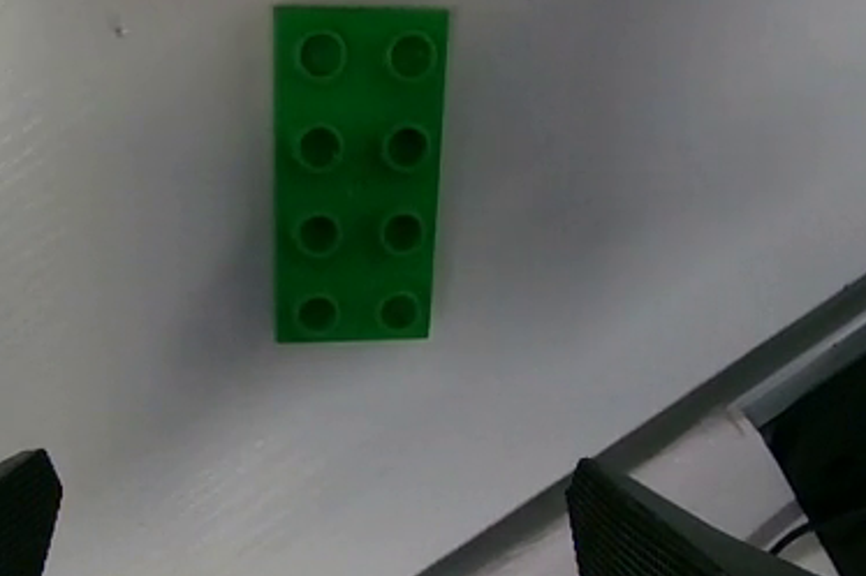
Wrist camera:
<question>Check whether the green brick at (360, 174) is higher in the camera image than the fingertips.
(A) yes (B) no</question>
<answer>(A)</answer>
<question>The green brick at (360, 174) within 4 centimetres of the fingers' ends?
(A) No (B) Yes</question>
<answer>(A)</answer>
